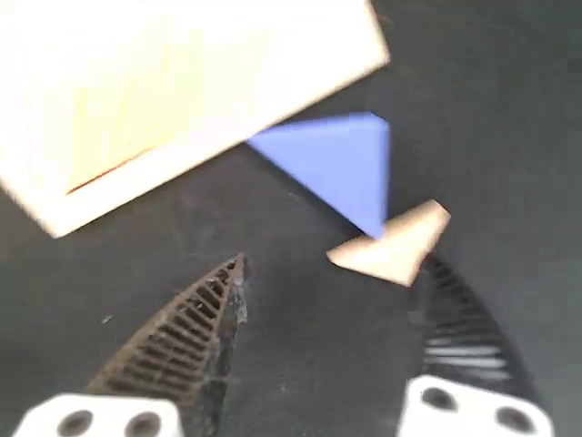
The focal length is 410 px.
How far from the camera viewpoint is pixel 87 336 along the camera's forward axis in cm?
16.3

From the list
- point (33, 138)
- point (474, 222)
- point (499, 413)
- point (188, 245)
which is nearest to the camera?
point (499, 413)

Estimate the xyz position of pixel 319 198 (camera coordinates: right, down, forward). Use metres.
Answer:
(0.013, -0.006, 0.163)

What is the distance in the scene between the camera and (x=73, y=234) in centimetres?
14.5

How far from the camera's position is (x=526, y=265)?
0.21 metres

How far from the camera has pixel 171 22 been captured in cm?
12.4

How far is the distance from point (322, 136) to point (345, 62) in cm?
2.6

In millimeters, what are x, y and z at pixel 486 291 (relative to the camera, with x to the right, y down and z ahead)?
(101, 40, 208)

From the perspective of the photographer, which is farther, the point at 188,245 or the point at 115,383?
the point at 188,245

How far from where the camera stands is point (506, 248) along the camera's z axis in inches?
7.82

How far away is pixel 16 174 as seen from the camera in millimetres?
131

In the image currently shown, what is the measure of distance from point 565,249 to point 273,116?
169mm

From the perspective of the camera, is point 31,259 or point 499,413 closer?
point 499,413

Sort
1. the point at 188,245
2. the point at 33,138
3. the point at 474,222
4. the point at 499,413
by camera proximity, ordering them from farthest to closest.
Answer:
1. the point at 474,222
2. the point at 188,245
3. the point at 33,138
4. the point at 499,413

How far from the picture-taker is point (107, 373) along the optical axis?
8.3 centimetres

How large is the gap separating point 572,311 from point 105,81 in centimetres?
25.9

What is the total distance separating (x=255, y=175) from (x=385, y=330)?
10.5cm

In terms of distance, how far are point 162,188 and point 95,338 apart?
6.9cm

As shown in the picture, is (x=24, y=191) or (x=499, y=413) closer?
(x=499, y=413)

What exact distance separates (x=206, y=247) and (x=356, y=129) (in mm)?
72

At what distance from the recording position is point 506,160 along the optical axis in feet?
0.58

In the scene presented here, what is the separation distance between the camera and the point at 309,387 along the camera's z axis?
0.670 ft

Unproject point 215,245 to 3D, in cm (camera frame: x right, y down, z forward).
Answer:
(-2.7, 1.3, 16.0)
